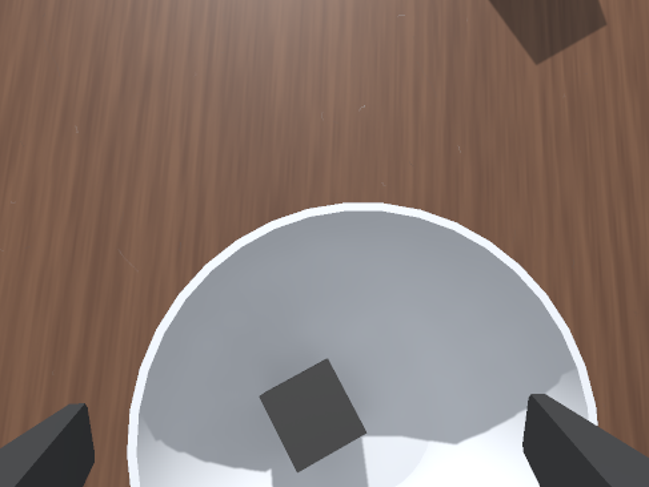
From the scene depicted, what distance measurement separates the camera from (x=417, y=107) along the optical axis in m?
0.259

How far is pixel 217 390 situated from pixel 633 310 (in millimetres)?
183

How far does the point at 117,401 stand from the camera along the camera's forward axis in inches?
8.96

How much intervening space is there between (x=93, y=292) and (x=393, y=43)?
0.179 m

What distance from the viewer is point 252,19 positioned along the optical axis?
266 mm

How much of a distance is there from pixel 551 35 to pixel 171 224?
8.01 inches

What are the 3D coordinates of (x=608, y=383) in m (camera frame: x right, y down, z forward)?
(0.123, 0.061, 0.235)

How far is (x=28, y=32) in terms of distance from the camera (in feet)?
0.858

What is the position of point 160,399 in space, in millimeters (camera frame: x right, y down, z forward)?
(-57, 54, 191)

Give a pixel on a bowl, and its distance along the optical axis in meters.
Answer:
(409, 375), 0.229 meters

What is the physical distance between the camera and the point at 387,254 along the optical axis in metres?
0.217

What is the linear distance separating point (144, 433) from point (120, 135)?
0.136 meters

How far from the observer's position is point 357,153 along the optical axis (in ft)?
0.832

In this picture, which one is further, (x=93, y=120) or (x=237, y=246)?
(x=93, y=120)

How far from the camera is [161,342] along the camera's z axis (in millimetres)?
186

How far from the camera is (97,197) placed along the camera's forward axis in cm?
24.6

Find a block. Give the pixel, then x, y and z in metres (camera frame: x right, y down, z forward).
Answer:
[312, 414], at (-0.004, 0.062, 0.198)

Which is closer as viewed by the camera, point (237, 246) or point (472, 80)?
point (237, 246)
